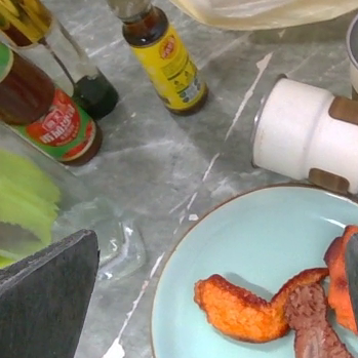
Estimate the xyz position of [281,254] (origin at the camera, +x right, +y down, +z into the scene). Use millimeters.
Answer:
(80, 59, 336)

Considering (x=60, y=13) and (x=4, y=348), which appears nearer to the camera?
(x=4, y=348)

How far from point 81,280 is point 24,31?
27.5 cm

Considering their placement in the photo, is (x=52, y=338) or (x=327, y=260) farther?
(x=327, y=260)

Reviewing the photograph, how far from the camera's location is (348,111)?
0.301 meters

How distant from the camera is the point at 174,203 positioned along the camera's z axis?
0.396 meters

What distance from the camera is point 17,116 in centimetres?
36.6

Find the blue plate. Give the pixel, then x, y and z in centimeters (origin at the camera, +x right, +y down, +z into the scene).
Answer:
(246, 238), at (5.4, 4.7, 34.9)

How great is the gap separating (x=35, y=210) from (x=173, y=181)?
0.510 ft

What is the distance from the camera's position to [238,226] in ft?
1.155

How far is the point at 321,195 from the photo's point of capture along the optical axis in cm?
33.2

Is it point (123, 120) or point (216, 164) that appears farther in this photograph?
point (123, 120)

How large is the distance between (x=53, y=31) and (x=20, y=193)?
0.171 m

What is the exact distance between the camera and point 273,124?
1.029 feet

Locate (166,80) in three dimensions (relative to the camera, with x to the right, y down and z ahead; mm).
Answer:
(-9, -82, 375)

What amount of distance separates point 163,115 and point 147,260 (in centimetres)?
14.1

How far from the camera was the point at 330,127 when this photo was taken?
0.301 m

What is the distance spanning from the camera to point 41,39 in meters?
0.368
